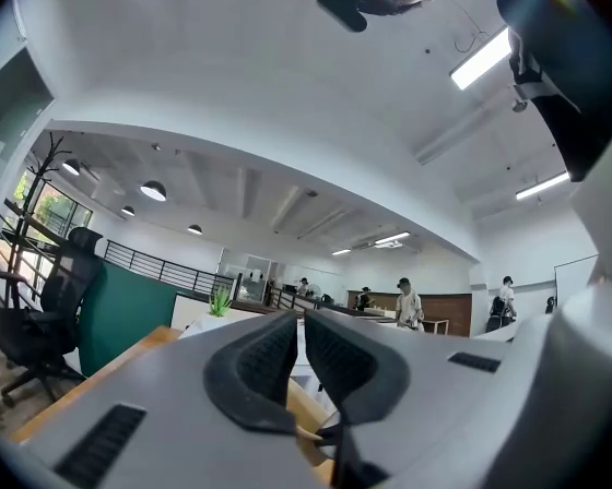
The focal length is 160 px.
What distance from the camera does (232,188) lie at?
4.23 m

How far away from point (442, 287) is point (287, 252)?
492.0 centimetres

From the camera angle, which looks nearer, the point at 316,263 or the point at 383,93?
the point at 383,93

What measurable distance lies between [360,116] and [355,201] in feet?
4.69

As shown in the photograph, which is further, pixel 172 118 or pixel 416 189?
pixel 416 189

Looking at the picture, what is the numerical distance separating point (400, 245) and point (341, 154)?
3.88 meters

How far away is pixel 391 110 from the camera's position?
178.8 centimetres

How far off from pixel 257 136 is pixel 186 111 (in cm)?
75.5

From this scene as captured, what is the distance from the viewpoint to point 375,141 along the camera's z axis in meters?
1.92

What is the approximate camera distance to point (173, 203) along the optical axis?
465.8 cm

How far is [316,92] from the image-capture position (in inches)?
67.00

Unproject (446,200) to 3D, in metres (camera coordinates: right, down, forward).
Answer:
(2.590, -0.764, 2.467)

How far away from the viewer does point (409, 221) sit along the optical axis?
6.001 ft

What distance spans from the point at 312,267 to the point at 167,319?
5.18m

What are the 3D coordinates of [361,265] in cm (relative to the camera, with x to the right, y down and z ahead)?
(213.4, 83.8, 624.6)

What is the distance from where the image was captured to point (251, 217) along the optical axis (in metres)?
5.66

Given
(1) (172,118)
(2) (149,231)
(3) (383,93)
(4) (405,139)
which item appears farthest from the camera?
(2) (149,231)

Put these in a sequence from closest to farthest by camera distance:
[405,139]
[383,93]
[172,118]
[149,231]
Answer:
[172,118] → [383,93] → [405,139] → [149,231]

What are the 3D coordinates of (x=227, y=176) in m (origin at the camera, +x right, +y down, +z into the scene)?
(-2.011, -1.752, 3.764)

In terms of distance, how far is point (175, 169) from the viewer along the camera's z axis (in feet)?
11.31

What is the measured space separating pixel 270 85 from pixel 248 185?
2.85 metres

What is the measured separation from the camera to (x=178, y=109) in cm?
99.2
